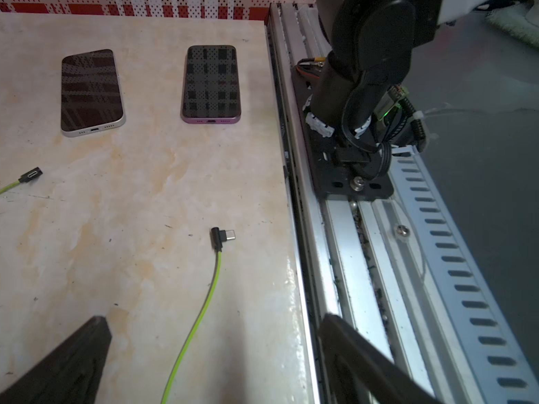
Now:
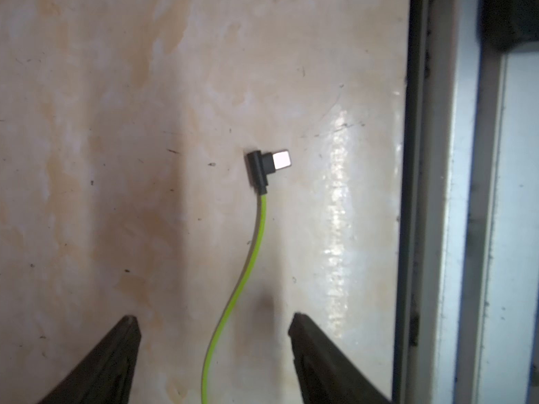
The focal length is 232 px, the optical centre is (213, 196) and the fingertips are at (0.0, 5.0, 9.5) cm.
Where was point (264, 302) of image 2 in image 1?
[218, 330]
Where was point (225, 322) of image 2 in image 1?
[186, 350]
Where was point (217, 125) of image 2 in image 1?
[196, 215]
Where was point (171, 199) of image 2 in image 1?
[161, 254]
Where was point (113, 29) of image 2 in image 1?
[148, 168]
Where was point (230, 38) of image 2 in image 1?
[206, 180]
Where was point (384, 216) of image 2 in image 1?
[289, 271]
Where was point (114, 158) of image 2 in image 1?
[130, 227]
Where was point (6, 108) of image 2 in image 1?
[69, 194]
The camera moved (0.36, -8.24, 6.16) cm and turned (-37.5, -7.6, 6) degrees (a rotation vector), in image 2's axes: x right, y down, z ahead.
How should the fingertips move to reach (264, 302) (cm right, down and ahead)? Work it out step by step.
In image 1: (218, 330)
Lens distortion: small
With the camera's turn undone = (218, 330) rotated by (37.5, 7.6, -6) degrees = (252, 163)
Shift in y = 163 − 302 = -139 px
Pixels from centre = 163 − 196 = -33 px
Depth = (focal length × move down − pixels from centre × move ahead) ÷ shift = (232 × (-8.24) − (-33) × 6.16) ÷ (-139) = (-1911.68 − (-203.28)) ÷ (-139) = -1708.4 ÷ (-139) = 12.3 cm
Right of the camera ≈ 2.7 cm
Down from the camera ≈ 5.3 cm
From the fingertips = (right, down, depth) − fingertips = (2.7, 5.3, 12.3) − (0.0, 5.0, 9.5) = (2.7, 0.3, 2.8) cm
If I closed now, would that point be between the fingertips? no
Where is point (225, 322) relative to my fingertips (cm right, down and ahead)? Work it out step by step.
In image 1: (186, 350)
Lens distortion: small
With the camera's turn undone = (186, 350) rotated by (37.5, 7.6, -6) degrees = (226, 180)
Shift in y = 180 − 322 = -142 px
Pixels from centre = 180 − 196 = -16 px
Depth = (focal length × move down − pixels from centre × move ahead) ÷ shift = (232 × (-8.24) − (-16) × 6.16) ÷ (-142) = (-1911.68 − (-98.56)) ÷ (-142) = -1813.12 ÷ (-142) = 12.8 cm
Right of the camera ≈ 0.7 cm
Down from the camera ≈ 6.6 cm
From the fingertips = (right, down, depth) − fingertips = (0.7, 6.6, 12.8) − (0.0, 5.0, 9.5) = (0.7, 1.6, 3.3) cm
If I closed now, would that point be between the fingertips? no
